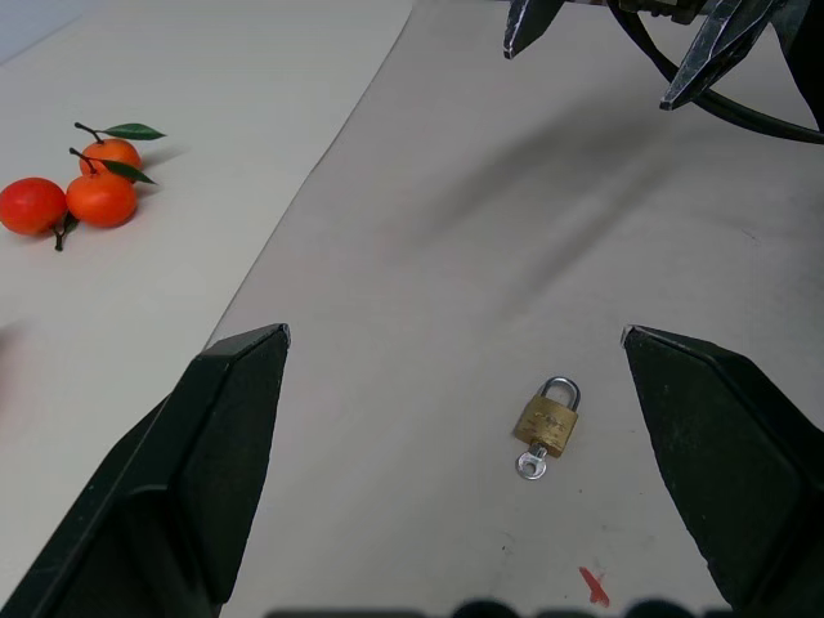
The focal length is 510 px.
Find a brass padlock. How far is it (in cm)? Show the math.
Pixel: (545, 428)
Edge pixels: (521, 416), (568, 439)
Span in pixels = sqrt((568 - 521)^2 + (439 - 416)^2) = 52 px
True span ≈ 2.4 cm
Distance from the camera = focal length * true span / span in pixels = 510 * 2.4 / 52 = 23.5 cm
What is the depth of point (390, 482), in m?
0.230
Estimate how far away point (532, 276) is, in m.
0.312
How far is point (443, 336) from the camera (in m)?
0.284
